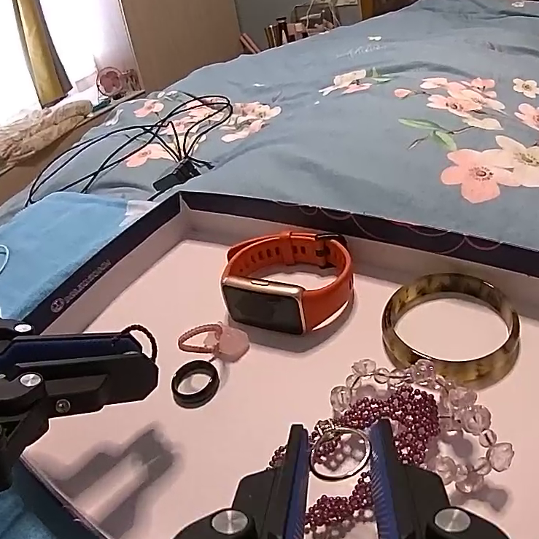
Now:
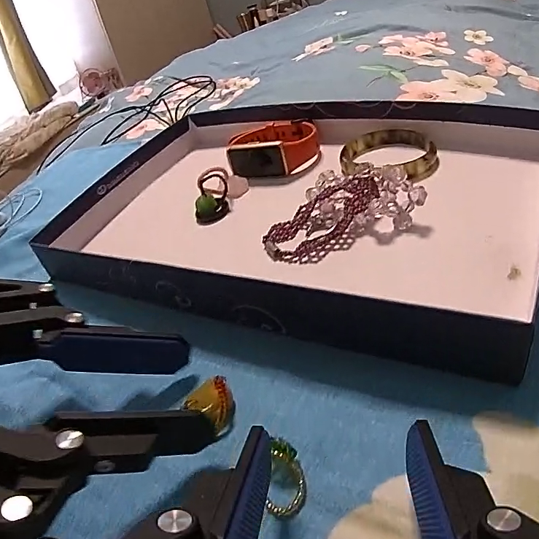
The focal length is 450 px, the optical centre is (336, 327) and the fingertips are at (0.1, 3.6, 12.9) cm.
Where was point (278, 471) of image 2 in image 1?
out of view
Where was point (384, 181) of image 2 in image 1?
[447, 404]
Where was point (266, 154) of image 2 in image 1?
[277, 299]
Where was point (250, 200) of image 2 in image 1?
[252, 371]
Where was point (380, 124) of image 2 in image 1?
[441, 263]
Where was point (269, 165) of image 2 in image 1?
[281, 312]
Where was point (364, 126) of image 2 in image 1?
[418, 263]
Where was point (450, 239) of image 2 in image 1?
[533, 519]
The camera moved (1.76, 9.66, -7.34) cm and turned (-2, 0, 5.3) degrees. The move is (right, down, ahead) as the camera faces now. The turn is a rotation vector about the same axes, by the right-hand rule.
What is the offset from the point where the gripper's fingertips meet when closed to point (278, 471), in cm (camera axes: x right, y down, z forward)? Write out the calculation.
In image 1: out of view, so can't triangulate
Depth by eye ≈ 14.4 cm
Right of the camera ≈ -1.9 cm
Down from the camera ≈ 4.8 cm
Offset = (right, down, depth) - fingertips = (-1.9, 4.8, 14.4) - (0.1, 3.6, 12.9) = (-2.0, 1.2, 1.5) cm
Is that point where the fingertips would close? maybe
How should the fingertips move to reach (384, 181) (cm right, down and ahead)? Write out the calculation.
In image 1: (447, 404)
Lens distortion: small
Corrected for the turn = (447, 404) rotated by (2, 0, -5.3) degrees = (452, 377)
Disparity in y = 377 - 181 = 196 px
Pixels from centre = 377 - 327 = 50 px
Depth = (focal length · move down - pixels from centre · move ahead) / disparity = (450 · 9.66 - 50 · (-7.34)) / 196 = (4347 - (-367)) / 196 = 4714 / 196 = 24.1 cm
Right of the camera ≈ 2.7 cm
Down from the camera ≈ -8.2 cm
Offset = (right, down, depth) - fingertips = (2.7, -8.2, 24.1) - (0.1, 3.6, 12.9) = (2.6, -11.8, 11.2) cm
Is that point where the fingertips would close? no
